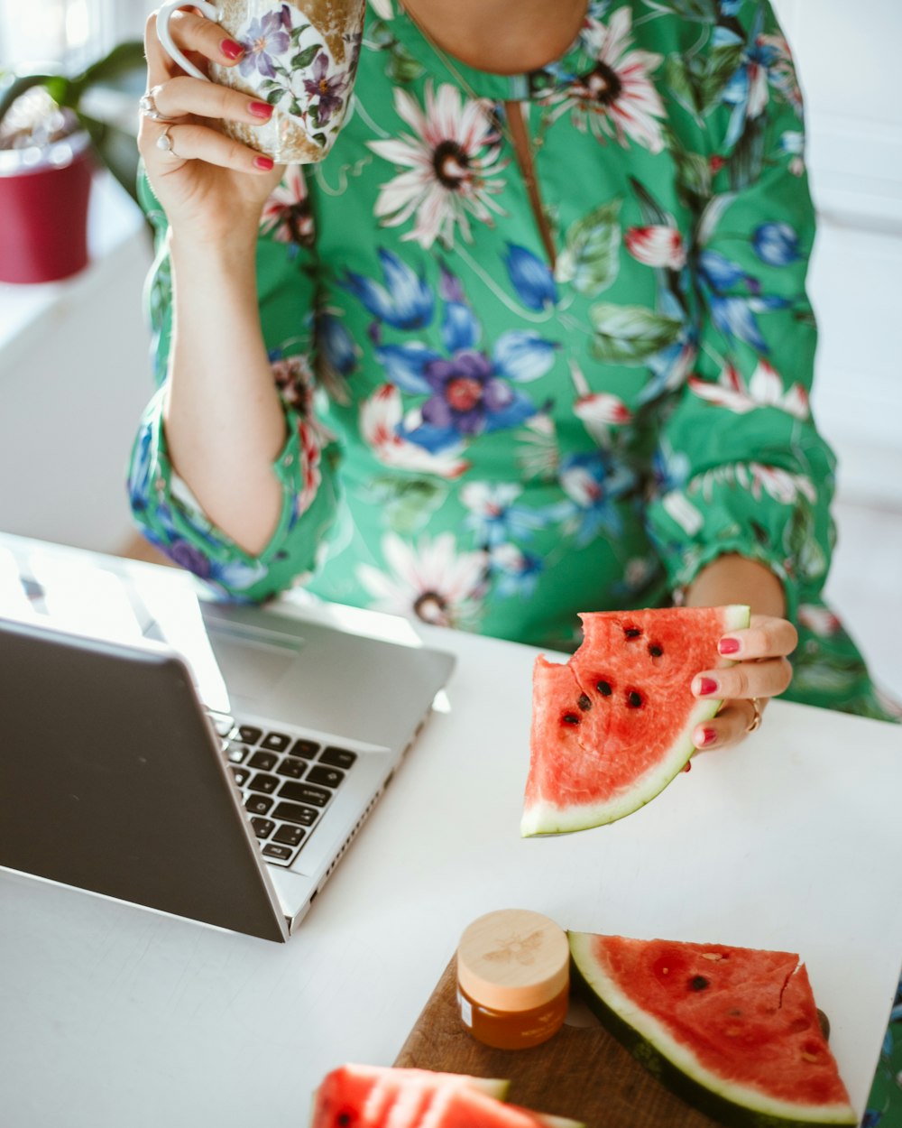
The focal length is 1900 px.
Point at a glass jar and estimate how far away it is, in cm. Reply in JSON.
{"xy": [513, 978], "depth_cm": 102.9}
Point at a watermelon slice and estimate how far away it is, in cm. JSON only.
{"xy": [619, 713], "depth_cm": 119.4}
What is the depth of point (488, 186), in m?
1.436
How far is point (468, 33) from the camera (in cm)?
140.1
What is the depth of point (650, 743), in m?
1.176
